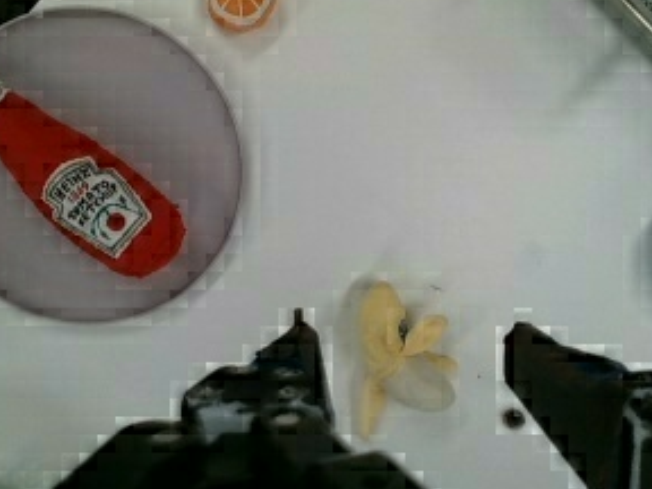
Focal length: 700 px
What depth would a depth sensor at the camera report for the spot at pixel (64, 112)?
54.3 cm or so.

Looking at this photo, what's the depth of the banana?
It's 56.2 cm away.

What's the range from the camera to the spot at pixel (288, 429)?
Roughly 10.8 cm from the viewpoint.

